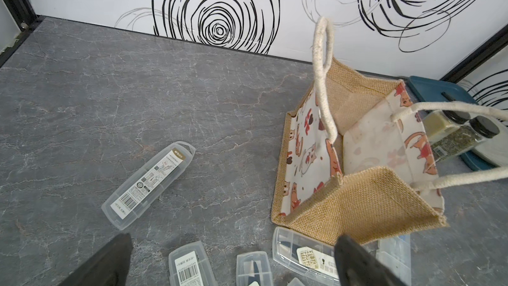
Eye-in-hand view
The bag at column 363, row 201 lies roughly 0.240 m from the fingertips.
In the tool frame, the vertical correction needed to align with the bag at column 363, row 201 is 0.116 m down.
